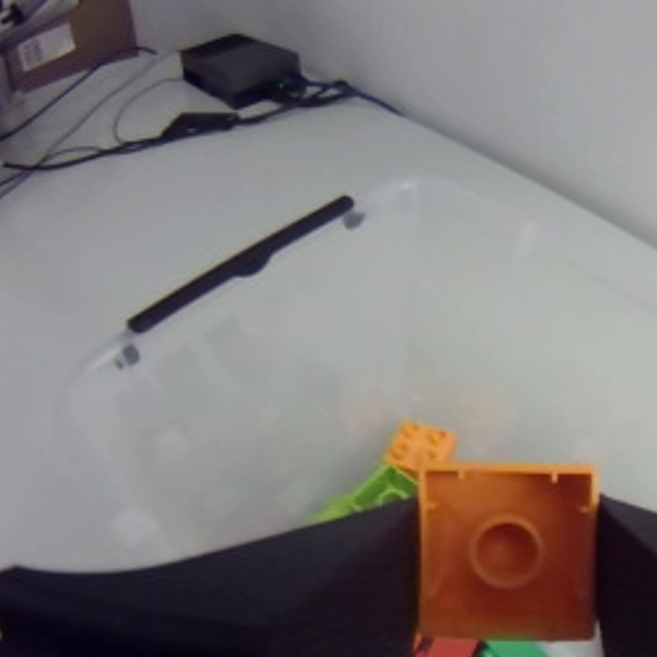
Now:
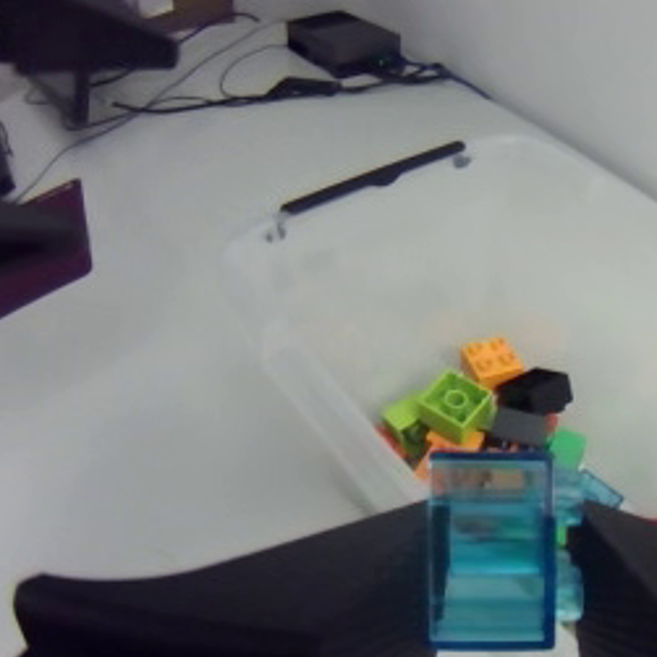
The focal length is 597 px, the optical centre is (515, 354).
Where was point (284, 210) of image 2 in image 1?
[130, 328]
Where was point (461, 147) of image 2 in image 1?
[350, 204]
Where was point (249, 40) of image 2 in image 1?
[145, 76]
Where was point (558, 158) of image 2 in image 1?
[475, 200]
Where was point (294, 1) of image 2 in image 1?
[194, 25]
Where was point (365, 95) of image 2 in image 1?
[265, 125]
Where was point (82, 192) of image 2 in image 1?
out of view
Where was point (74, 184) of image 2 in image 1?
out of view
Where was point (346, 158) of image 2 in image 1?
[247, 200]
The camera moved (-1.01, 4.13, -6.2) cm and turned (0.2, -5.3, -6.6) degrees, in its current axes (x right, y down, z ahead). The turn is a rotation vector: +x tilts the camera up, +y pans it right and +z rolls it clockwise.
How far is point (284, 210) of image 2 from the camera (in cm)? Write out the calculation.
Same point in image 1: (130, 328)
Lens distortion: too large to triangulate
Depth by eye: about 25.3 cm
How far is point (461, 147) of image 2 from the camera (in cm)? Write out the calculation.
Same point in image 1: (350, 204)
Lens distortion: too large to triangulate
Depth by eye: about 30.2 cm
